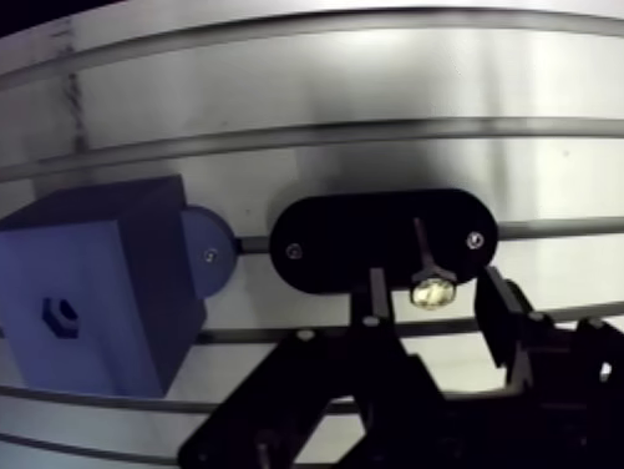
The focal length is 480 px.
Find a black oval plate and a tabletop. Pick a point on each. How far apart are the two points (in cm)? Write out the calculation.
Black oval plate: pixel (334, 237), depth ≈ 21.2 cm
Tabletop: pixel (447, 89), depth ≈ 19.8 cm
Gap in the image plane ≈ 8.1 cm
Depth gap = 21.2 - 19.8 = 1.4 cm
Distance = √(gap in the image plane² + depth gap²) = √(8.1² + 1.4²) = 8.2 cm
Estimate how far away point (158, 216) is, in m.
0.183
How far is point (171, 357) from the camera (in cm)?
18.5
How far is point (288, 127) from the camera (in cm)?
21.2
